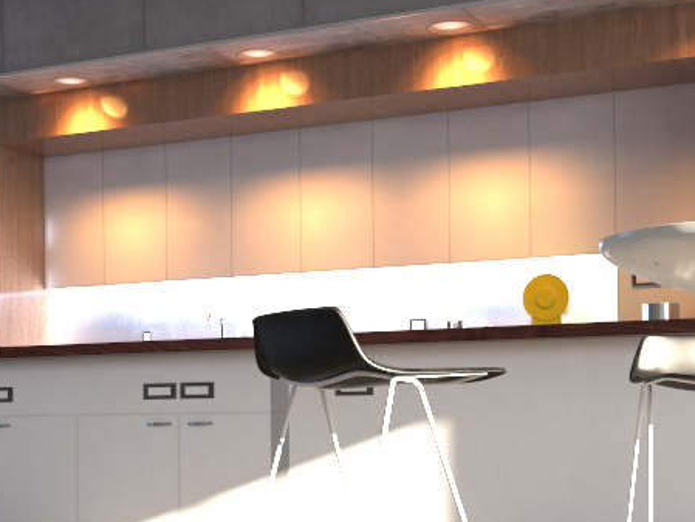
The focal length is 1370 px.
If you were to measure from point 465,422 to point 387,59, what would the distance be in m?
3.14

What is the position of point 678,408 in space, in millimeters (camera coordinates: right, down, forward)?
(1168, 521, 4870)

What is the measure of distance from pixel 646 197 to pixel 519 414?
2915 mm

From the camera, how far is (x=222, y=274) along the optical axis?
8.72 m

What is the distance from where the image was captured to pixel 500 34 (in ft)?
24.8

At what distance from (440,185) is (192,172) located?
170 centimetres

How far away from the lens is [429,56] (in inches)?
303

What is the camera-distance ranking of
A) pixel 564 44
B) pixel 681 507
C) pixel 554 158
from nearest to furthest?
pixel 681 507 < pixel 564 44 < pixel 554 158

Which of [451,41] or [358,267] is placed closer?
[451,41]

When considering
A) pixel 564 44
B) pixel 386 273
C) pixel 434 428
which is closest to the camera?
pixel 434 428

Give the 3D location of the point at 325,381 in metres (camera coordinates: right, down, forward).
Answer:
(-0.04, 0.22, 2.54)

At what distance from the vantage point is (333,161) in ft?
27.8

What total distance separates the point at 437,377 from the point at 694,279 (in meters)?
0.50

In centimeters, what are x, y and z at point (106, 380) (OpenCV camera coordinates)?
(-104, 51, 585)

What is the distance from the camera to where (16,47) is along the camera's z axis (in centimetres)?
826

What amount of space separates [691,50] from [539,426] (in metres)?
2.84

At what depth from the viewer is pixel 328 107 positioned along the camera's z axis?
318 inches

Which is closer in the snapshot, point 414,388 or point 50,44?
point 414,388

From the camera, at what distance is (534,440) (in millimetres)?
5066

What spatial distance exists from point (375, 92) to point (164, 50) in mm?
1209

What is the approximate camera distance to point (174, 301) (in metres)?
9.12

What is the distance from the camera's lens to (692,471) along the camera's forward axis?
4826mm

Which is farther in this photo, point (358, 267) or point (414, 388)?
point (358, 267)
